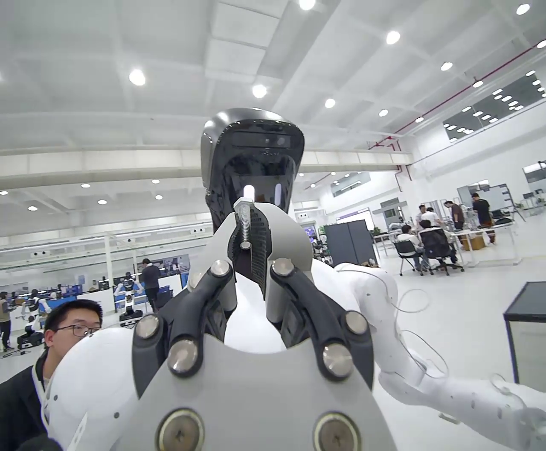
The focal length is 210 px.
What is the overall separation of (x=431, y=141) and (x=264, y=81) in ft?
16.667

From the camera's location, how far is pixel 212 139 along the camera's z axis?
0.928ft

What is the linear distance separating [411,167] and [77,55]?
26.032ft

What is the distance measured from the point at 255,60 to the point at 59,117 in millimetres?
3467

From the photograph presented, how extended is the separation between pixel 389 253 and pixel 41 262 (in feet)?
29.195

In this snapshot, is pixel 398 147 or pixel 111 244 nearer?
pixel 111 244

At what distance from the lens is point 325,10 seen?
268.4cm

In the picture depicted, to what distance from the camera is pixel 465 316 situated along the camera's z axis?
2.181 m

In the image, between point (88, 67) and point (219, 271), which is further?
point (88, 67)

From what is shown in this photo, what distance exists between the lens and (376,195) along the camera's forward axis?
6331 millimetres

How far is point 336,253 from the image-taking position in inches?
152.58

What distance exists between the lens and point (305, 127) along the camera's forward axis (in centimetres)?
501.0

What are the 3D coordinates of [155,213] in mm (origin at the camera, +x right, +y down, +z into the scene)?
(-3158, -198, 6111)

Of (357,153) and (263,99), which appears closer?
(263,99)

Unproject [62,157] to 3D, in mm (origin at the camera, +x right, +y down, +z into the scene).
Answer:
(-3811, -1220, 3813)

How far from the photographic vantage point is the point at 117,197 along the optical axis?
5.618m

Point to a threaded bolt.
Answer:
(244, 226)

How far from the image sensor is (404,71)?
3.863 m
